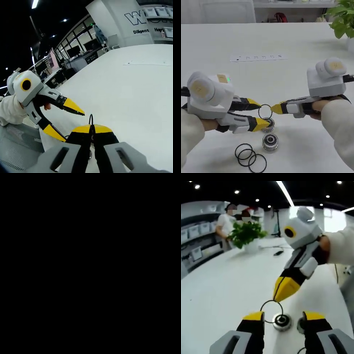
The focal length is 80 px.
From this vantage point, how far off is the wheel at (282, 321)?
Answer: 5.8 in
Is pixel (286, 260) nearer than 10 in to the camera or not? Yes or no?
Answer: no
Is the separation between pixel (331, 209) and the camera under 62 in? Yes or no?
Answer: no
how far between the wheel at (282, 321) and pixel (331, 209)
Answer: 218.6 in
How far do you reckon pixel (300, 250) is from pixel (286, 260)?
Answer: 12.4 in
Compared with pixel (281, 217), is pixel (293, 320) closer to the camera? Yes or no?
Answer: yes
